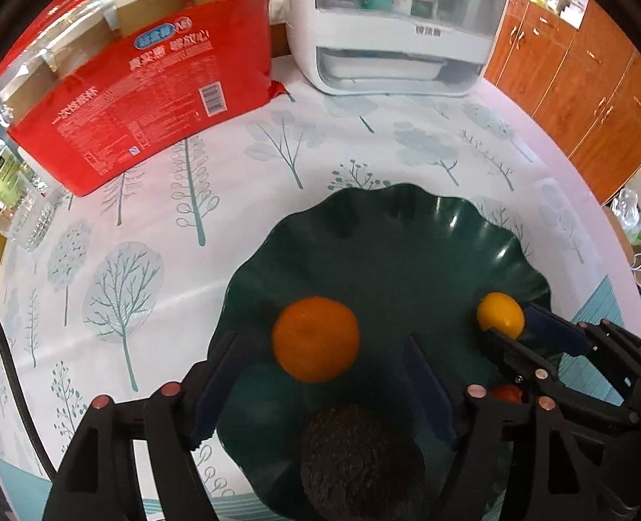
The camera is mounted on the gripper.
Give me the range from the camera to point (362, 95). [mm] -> 276 mm
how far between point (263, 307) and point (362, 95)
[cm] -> 27.4 cm
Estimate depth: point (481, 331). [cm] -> 15.4 cm
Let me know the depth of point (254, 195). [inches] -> 8.3 in
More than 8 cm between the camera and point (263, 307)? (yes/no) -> Yes
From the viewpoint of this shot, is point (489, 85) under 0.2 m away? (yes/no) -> No
